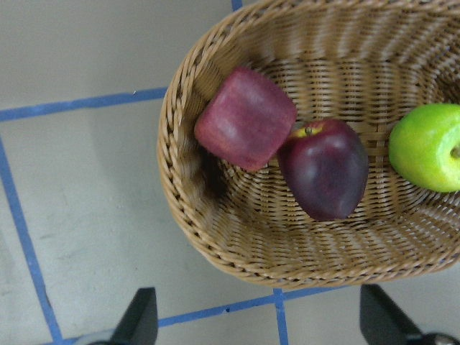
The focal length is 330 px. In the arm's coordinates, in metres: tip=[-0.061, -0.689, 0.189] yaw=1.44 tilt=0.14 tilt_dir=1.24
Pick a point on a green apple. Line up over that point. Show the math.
Green apple: pixel (424, 146)
Spot straight below the gripper: (221, 211)
Offset right in the image: about 0.173 m
Offset up in the image: about 0.058 m
Image right, in the arm's axes = (cos(yaw), sin(yaw)) = (cos(1.44), sin(1.44)) = (0.130, 0.991)
Image up, in the arm's axes = (-sin(yaw), cos(yaw)) = (-0.991, 0.130)
Move = offset right * image right + offset up * image up = 0.173 * (0.130, 0.991) + 0.058 * (-0.991, 0.130) = (-0.035, 0.179) m
New position = tip + move = (-0.061, -0.689) + (-0.035, 0.179) = (-0.096, -0.510) m
Distance to move = sqrt((-0.035)^2 + 0.179^2) = 0.182 m
Lined up before the move (within 0.02 m)? 0.182 >= 0.02, so no
